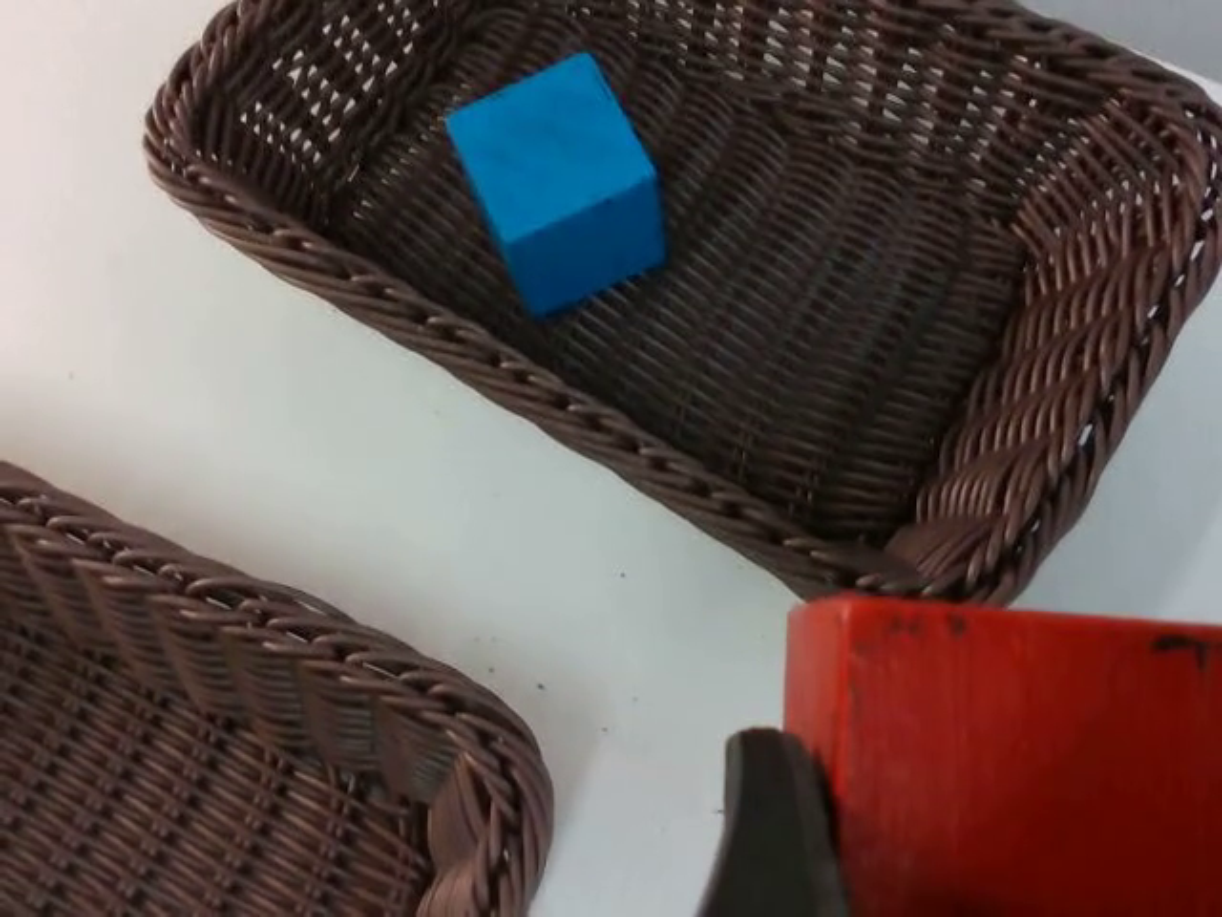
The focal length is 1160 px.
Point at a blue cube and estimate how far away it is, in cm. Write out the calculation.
Position in the image: (562, 176)
Edges: (518, 83), (611, 284)
Size in pixels = √((611 - 518)² + (284 - 83)²) = 221 px
True size ≈ 6.7 cm
Distance = focal length × true size / size in pixels = 1160 × 6.7 / 221 = 35.2 cm
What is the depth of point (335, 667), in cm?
29.5
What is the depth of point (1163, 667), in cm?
10.1
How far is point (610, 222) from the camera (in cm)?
35.0
